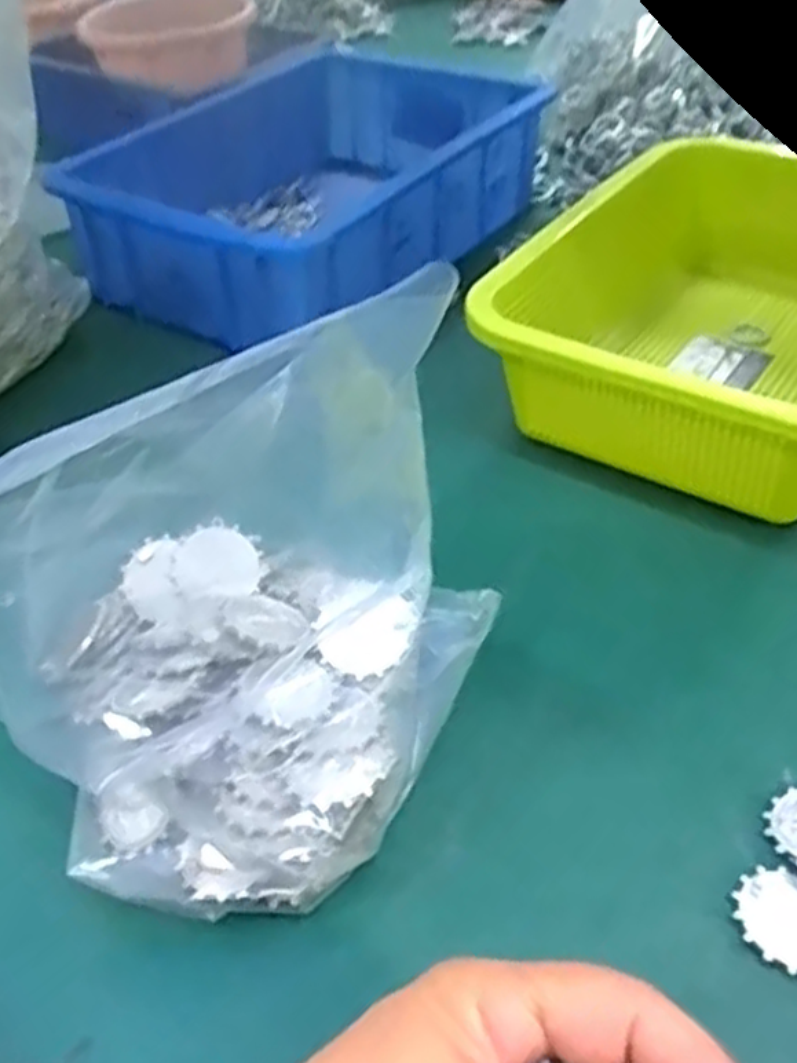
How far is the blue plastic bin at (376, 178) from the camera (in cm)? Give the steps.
Edges: (89, 284), (550, 87)
Physical span ≈ 33.6 cm
Span in the image = √((550 − 89)² + (284 − 87)²) = 501 px
Focal length ≈ 960 px
Depth = focal length × physical span / span in the image = 960 × 33.6 / 501 = 64.4 cm
